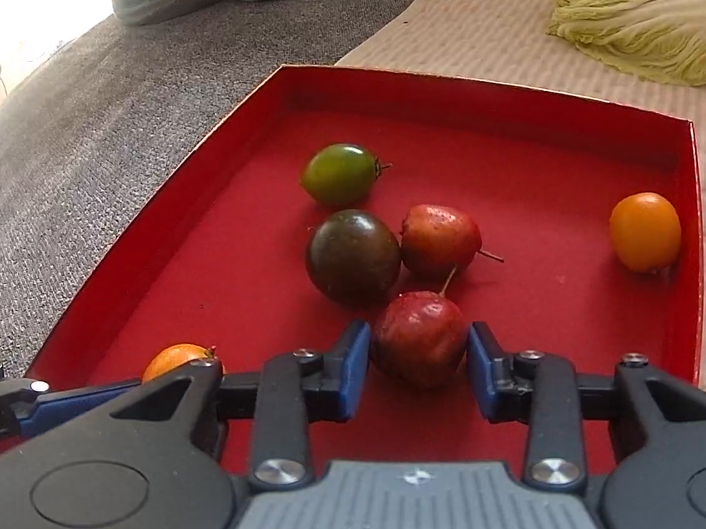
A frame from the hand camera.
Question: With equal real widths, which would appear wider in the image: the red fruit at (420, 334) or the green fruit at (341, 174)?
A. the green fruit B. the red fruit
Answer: B

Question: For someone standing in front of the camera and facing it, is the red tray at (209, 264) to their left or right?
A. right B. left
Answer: A

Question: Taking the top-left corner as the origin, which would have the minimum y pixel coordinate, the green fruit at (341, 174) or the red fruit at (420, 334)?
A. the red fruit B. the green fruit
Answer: B

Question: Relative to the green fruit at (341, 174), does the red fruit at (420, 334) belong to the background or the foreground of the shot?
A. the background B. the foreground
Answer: B

